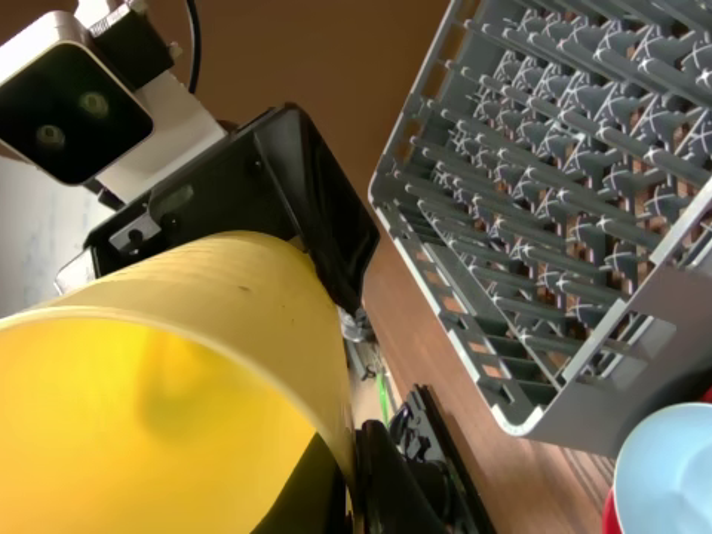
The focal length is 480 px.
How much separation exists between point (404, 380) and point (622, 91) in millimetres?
458

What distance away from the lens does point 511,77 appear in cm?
59.1

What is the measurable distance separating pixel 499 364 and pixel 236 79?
547 millimetres

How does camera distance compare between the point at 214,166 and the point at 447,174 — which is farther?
the point at 447,174

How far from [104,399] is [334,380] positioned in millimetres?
64

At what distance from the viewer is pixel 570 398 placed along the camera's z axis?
329 mm

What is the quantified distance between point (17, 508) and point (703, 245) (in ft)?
1.13

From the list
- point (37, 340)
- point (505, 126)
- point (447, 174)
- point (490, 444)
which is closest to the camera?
point (37, 340)

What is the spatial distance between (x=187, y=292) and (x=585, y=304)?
1.279ft

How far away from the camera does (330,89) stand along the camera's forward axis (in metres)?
0.74

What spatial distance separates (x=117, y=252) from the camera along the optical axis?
194mm

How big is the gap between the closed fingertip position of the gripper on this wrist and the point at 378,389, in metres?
0.69

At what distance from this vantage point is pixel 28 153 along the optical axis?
160 mm

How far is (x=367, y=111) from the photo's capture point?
770 millimetres

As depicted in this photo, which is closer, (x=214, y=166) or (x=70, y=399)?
(x=70, y=399)

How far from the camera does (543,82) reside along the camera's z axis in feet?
1.74

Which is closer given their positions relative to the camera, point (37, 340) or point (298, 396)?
point (298, 396)

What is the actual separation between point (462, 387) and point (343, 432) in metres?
0.53

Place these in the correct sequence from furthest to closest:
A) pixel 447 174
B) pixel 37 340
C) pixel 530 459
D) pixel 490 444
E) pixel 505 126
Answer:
pixel 447 174, pixel 505 126, pixel 490 444, pixel 530 459, pixel 37 340

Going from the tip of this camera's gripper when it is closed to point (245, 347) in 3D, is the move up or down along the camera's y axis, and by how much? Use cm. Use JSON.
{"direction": "up", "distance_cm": 2.2}

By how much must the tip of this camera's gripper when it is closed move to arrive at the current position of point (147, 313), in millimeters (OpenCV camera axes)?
(-31, -27, -21)

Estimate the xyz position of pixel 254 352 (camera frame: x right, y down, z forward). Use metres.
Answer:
(-0.016, 0.014, 0.077)

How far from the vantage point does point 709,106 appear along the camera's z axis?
0.36 metres

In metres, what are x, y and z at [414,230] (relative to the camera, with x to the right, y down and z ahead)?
(0.077, -0.048, 0.636)

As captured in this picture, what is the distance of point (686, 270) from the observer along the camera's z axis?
0.948 feet

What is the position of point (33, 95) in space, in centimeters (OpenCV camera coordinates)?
(-10.2, -5.4, 15.0)

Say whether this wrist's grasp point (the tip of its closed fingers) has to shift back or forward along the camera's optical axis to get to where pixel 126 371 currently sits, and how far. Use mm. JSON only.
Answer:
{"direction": "forward", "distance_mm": 33}
